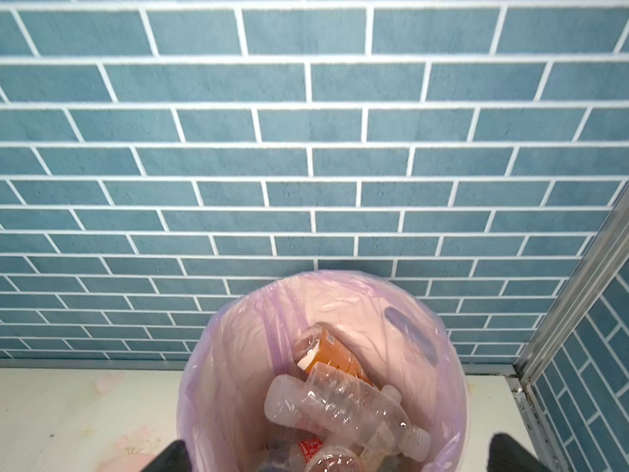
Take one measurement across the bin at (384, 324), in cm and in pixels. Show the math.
Real size ≈ 24.8 cm
Edges: (178, 403), (466, 403)
Size in the image = 466 - 178 = 288 px
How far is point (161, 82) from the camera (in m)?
0.328
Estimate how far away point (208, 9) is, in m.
0.289
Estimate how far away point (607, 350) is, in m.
0.476
